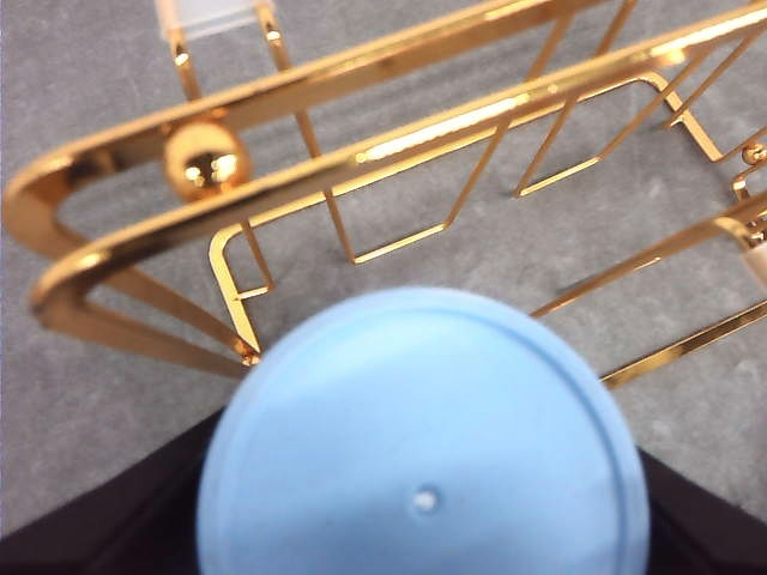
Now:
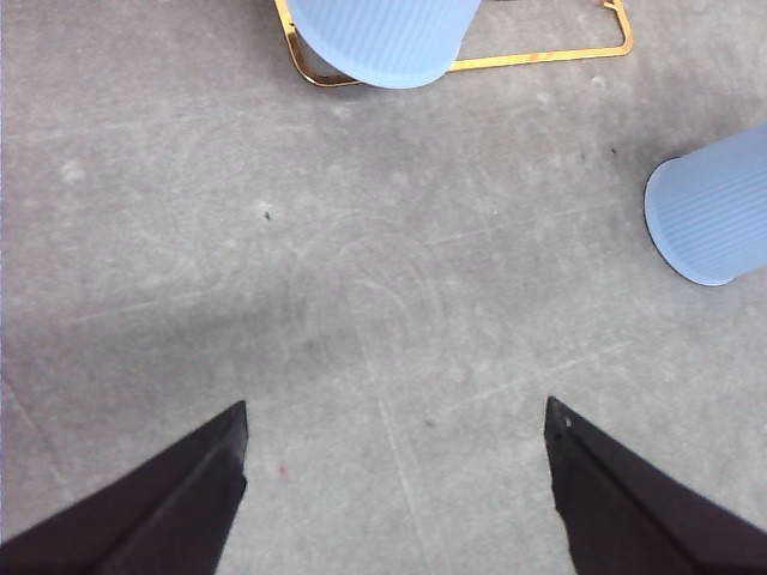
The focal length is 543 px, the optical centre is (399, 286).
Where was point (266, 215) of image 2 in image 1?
out of view
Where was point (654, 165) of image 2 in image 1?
out of view
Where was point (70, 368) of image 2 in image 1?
out of view
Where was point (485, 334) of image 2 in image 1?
out of view
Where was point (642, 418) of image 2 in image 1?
out of view
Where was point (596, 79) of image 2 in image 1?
[743, 361]
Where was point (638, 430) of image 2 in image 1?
out of view
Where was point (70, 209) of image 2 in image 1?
out of view
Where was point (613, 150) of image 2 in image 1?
out of view
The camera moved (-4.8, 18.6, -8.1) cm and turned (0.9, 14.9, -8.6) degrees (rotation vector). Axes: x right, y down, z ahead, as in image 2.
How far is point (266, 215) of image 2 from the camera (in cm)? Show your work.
In image 1: out of view, so can't triangulate
Depth ~ 25.3 cm
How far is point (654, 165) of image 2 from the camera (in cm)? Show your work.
In image 1: out of view, so can't triangulate
Depth ~ 34.9 cm
